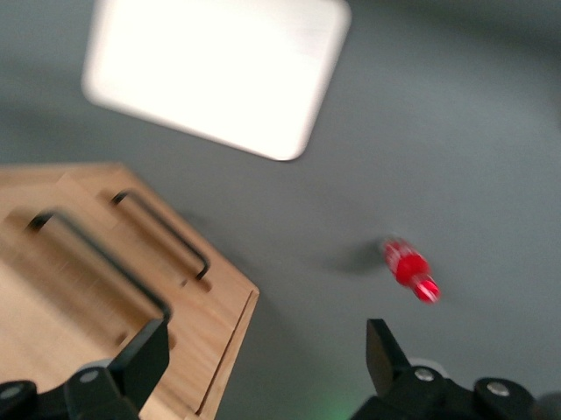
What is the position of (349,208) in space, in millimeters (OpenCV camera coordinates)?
(114, -3, 594)

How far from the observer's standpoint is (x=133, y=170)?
60.3cm

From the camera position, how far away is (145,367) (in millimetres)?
119

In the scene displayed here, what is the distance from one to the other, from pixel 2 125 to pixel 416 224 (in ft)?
2.498

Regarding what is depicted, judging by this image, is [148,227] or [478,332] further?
[478,332]

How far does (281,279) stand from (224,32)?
437mm

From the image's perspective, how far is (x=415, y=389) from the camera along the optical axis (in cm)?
8.8

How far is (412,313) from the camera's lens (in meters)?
0.621

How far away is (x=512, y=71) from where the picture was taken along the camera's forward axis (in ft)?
1.769

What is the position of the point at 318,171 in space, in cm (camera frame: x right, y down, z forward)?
(5.9, -6.8, 58.5)

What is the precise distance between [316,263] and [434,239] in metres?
0.212

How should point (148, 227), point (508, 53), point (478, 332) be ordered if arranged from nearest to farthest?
point (148, 227)
point (508, 53)
point (478, 332)

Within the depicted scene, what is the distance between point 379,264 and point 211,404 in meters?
0.378

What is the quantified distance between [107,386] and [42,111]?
667 mm

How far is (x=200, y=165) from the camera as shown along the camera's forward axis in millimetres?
595

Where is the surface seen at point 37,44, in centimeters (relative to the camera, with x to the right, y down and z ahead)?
(-42.3, -28.6, 57.3)

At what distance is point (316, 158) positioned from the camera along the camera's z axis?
0.582 metres

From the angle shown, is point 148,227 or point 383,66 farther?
point 383,66

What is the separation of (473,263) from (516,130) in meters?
0.237

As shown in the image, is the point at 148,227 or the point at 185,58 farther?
the point at 185,58

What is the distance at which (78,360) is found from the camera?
0.286 metres

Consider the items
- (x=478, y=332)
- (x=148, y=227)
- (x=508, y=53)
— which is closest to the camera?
(x=148, y=227)

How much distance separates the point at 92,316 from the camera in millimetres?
312
